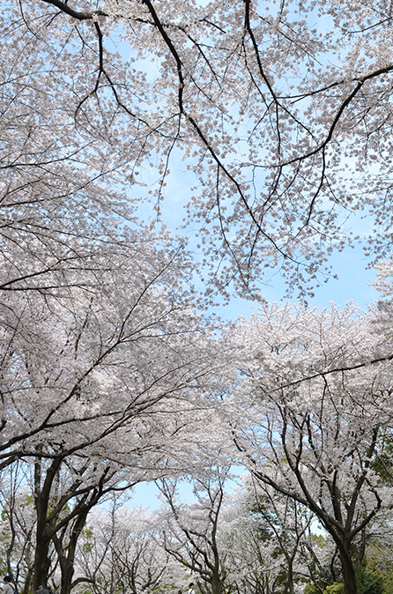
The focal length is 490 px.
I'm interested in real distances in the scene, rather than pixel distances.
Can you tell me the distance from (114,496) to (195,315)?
15.4m

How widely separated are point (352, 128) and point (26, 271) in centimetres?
503

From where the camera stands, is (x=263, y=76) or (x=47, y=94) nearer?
(x=263, y=76)

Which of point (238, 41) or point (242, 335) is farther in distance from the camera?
point (242, 335)

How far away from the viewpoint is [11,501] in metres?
17.4

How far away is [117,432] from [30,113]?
6455 mm

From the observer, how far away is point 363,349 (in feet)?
43.3

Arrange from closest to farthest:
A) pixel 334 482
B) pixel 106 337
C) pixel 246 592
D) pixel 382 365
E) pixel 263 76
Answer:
pixel 263 76, pixel 106 337, pixel 382 365, pixel 334 482, pixel 246 592

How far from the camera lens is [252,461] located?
16678 mm

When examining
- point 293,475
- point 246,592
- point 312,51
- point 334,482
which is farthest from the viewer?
point 246,592

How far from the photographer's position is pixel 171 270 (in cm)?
807

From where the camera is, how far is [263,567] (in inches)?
1018

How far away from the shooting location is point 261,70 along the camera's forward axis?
435cm

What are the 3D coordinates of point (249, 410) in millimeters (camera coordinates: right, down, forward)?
(1766, 3763, 16464)

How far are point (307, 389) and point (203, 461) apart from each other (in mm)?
3775

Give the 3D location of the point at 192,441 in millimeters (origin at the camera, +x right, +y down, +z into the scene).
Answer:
(-100, 3402, 11675)

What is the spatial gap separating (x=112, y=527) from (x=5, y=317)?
1980cm

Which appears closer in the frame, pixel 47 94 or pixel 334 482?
pixel 47 94

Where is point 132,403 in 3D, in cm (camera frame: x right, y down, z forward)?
(-105, 174, 806)

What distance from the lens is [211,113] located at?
18.9ft

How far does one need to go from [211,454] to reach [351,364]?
4188mm

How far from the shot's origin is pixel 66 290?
776 centimetres

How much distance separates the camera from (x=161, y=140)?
5655 millimetres
